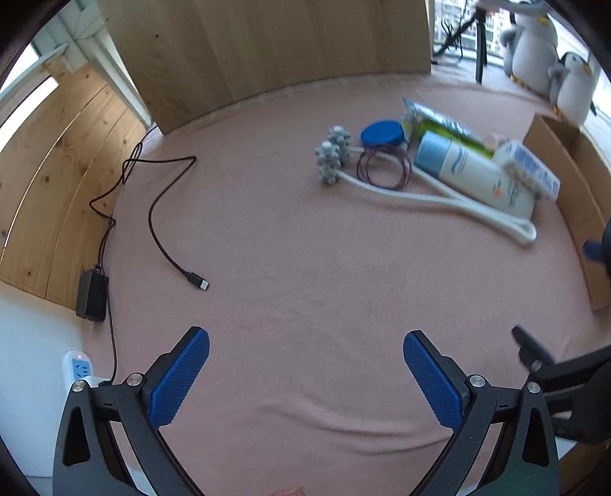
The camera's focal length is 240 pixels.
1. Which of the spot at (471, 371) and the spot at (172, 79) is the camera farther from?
The spot at (172, 79), by depth.
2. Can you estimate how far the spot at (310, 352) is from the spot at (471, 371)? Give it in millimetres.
I get 136 millimetres.
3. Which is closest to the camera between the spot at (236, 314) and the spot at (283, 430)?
That's the spot at (283, 430).
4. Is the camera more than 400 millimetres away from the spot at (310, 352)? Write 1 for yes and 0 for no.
0
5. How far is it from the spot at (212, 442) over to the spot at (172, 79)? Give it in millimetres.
Roughly 539 millimetres.
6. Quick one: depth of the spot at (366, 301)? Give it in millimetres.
Roughly 180 millimetres from the viewpoint.
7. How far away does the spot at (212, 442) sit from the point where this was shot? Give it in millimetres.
155 millimetres, roughly.
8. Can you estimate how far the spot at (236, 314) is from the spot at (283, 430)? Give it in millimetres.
Looks like 109 millimetres.
